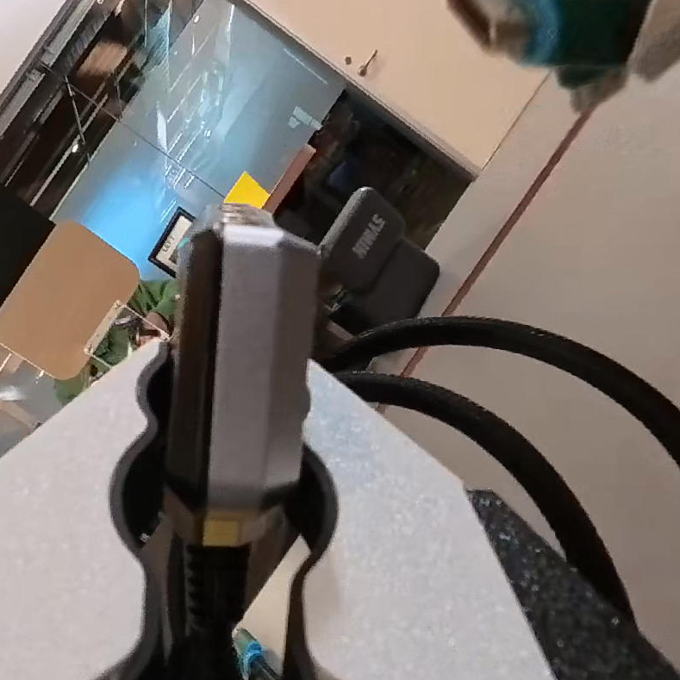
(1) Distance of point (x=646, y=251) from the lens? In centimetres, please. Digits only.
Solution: 30.5
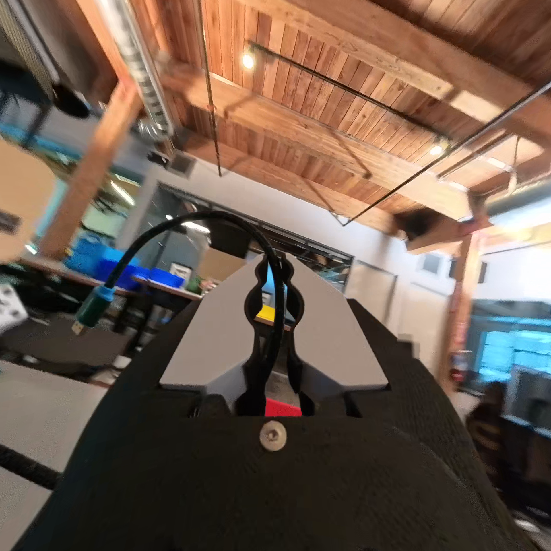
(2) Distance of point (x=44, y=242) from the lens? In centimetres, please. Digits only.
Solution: 229.6
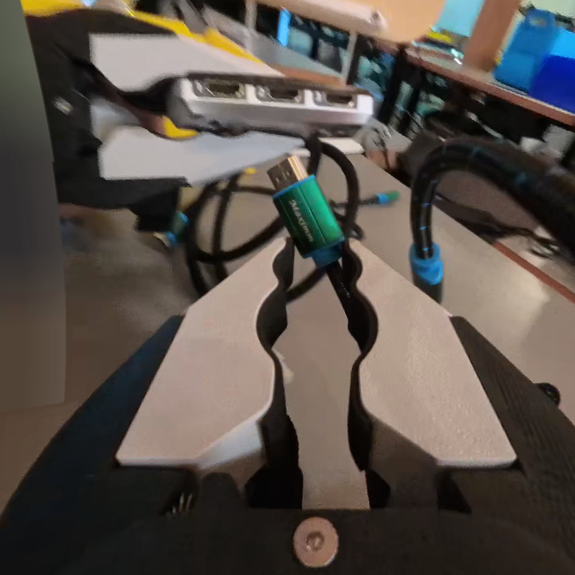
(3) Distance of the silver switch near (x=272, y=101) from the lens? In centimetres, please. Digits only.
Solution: 17.1
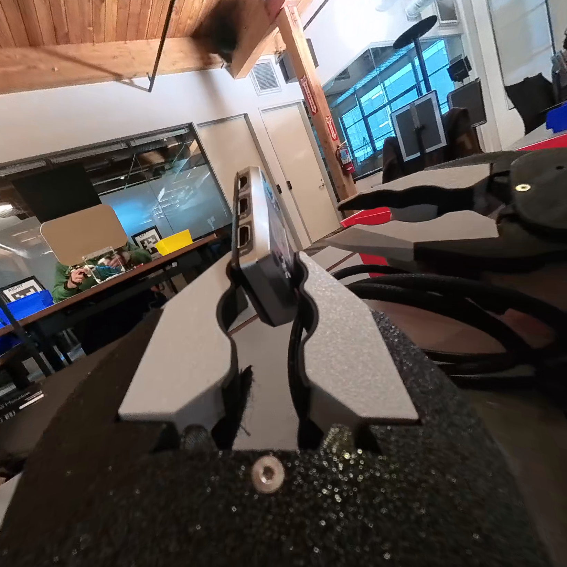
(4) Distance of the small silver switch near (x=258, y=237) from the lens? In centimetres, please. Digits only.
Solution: 11.4
